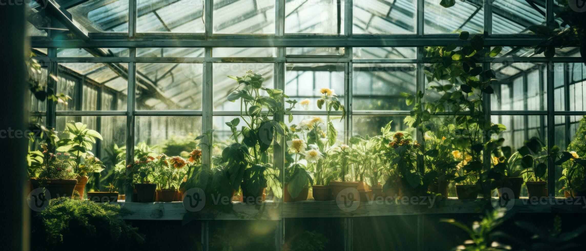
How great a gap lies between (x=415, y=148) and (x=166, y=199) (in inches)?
102

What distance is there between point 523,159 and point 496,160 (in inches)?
19.7

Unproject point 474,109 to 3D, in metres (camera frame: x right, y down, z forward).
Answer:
(1.92, -0.17, 4.03)

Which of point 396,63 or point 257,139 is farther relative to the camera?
point 396,63

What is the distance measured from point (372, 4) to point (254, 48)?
147cm

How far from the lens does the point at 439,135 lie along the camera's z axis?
159 inches

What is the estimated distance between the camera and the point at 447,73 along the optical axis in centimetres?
404

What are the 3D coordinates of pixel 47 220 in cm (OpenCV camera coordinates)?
(-176, 68, 273)

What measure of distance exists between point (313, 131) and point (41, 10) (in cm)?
315

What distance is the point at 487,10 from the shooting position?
4.35m

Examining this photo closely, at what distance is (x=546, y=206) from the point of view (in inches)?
154

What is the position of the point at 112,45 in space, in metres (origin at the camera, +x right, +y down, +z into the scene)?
(-1.95, -0.87, 4.11)

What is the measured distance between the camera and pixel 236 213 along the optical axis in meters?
3.78

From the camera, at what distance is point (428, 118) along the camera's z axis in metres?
3.83

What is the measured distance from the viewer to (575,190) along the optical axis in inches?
153

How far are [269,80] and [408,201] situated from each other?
6.45 ft

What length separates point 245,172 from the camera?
3631mm

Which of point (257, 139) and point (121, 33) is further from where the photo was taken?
point (121, 33)

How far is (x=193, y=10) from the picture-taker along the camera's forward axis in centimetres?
441

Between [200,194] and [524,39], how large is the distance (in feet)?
12.1
